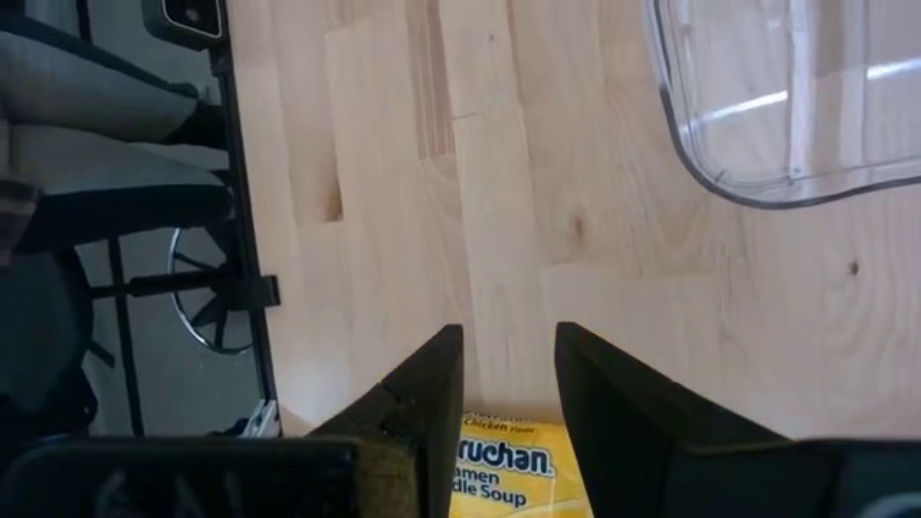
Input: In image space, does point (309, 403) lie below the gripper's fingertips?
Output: Yes
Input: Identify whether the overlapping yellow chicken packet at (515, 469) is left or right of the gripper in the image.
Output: Right
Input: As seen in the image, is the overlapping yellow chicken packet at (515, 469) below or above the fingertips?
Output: Below
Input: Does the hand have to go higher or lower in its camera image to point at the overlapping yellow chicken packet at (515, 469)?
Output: Down
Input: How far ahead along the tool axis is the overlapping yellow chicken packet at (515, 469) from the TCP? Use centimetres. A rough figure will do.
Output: 11 centimetres
